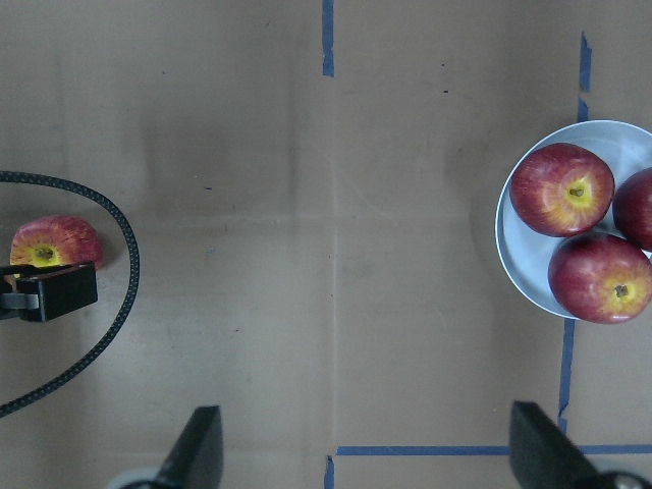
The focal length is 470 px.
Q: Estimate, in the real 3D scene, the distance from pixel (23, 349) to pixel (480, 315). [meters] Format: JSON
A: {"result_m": 0.456}
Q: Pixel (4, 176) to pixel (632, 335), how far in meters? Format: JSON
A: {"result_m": 0.627}
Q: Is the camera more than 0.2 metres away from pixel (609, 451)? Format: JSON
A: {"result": true}
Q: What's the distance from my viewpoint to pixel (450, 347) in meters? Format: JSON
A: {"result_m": 0.467}
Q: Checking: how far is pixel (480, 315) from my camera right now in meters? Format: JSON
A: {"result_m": 0.463}
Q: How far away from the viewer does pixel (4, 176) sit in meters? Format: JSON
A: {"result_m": 0.443}
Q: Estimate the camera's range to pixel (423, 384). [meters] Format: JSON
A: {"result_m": 0.472}
